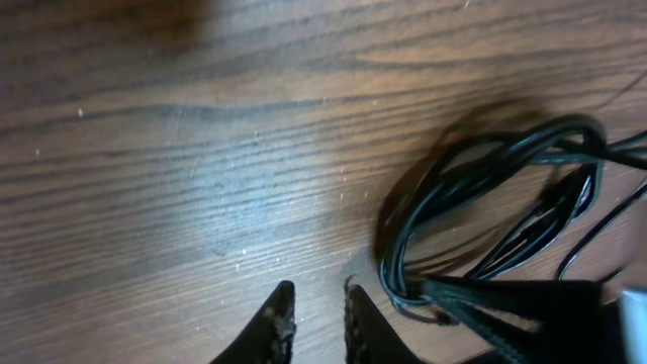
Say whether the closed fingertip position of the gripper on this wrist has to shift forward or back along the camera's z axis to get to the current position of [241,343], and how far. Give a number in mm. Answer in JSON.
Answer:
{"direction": "back", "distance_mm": 35}

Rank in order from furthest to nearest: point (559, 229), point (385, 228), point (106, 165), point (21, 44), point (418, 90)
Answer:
point (559, 229), point (385, 228), point (418, 90), point (106, 165), point (21, 44)

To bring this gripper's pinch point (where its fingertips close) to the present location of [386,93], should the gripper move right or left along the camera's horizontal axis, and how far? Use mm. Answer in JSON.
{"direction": "right", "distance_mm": 26}

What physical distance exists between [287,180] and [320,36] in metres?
0.059

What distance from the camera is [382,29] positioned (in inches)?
4.51

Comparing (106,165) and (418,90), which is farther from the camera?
(418,90)

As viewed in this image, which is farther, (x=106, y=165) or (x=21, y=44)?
(x=106, y=165)

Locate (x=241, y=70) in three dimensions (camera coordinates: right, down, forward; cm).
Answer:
(-2.7, -3.7, 10.8)

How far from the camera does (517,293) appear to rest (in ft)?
0.514

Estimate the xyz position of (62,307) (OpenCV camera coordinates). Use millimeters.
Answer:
(-115, 55, 142)

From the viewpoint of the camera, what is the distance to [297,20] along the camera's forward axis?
0.342 feet

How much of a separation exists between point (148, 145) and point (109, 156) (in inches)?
0.51

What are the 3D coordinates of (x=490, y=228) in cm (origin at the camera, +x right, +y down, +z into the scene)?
(11.0, 3.0, 21.7)

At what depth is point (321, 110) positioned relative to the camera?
0.414 ft

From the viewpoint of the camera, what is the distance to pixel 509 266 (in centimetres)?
24.3

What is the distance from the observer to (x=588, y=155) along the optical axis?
19.1cm

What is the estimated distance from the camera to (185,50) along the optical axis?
9.9 cm

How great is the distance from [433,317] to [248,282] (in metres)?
0.175

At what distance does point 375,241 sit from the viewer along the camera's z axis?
18.6 centimetres

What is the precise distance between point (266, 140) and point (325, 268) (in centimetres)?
9.1

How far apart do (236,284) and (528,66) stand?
0.174m

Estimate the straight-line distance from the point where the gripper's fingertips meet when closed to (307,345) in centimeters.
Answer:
16.1

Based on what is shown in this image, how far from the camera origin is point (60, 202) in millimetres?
114

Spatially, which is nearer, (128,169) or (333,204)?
(128,169)

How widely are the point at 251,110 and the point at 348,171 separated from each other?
53mm

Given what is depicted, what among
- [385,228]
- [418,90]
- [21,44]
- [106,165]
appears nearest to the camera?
[21,44]

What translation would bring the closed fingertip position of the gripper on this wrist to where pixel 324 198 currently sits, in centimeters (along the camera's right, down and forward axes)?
(0.1, -2.6, 5.9)
